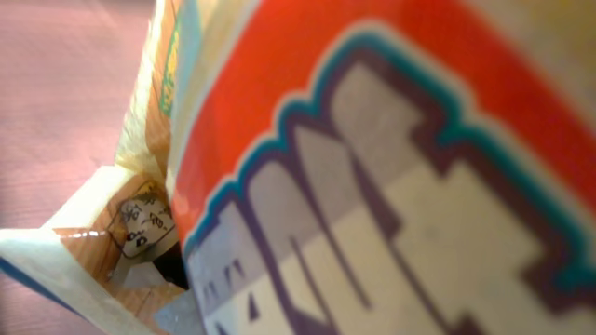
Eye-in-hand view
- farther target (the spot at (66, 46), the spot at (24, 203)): the spot at (66, 46)
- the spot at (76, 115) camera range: 42.0 centimeters
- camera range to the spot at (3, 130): 38.8 centimeters
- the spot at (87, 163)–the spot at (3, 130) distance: 10.4 centimeters
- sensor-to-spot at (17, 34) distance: 41.9 centimeters
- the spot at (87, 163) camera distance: 41.0 centimeters
